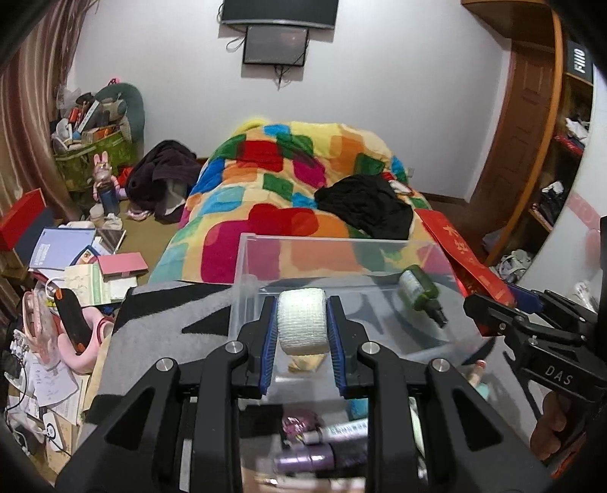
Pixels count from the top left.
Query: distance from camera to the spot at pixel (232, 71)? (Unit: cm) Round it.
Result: 118 cm
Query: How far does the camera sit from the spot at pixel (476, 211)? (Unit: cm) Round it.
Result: 191 cm
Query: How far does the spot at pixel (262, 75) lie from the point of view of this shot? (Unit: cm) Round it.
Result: 124 cm
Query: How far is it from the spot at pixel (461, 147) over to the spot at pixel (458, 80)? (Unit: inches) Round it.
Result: 26 in
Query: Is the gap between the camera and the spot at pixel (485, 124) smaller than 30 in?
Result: No
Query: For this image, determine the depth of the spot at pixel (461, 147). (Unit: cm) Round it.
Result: 171 cm
